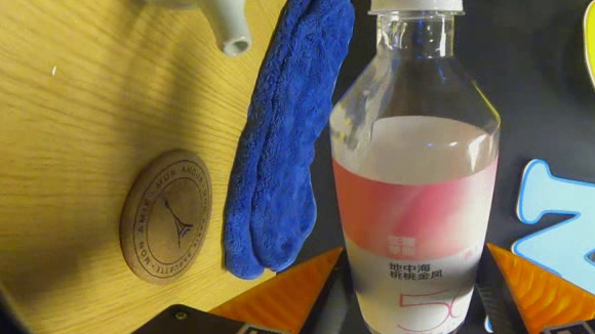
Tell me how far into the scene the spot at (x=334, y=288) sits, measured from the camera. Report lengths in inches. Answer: 4.8 in
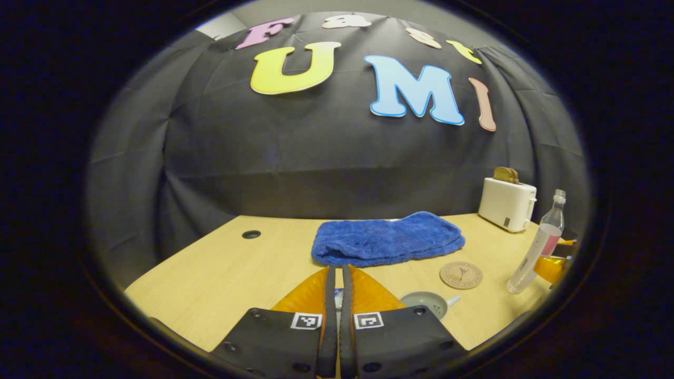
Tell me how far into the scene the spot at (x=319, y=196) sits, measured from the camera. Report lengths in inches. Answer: 22.5 in
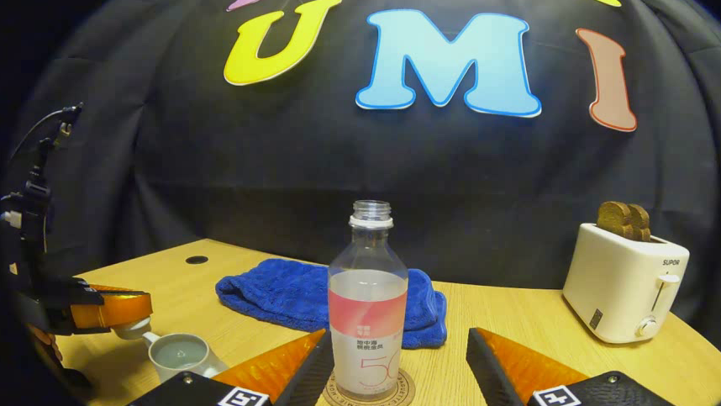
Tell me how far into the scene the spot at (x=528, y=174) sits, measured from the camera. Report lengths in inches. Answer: 16.1 in
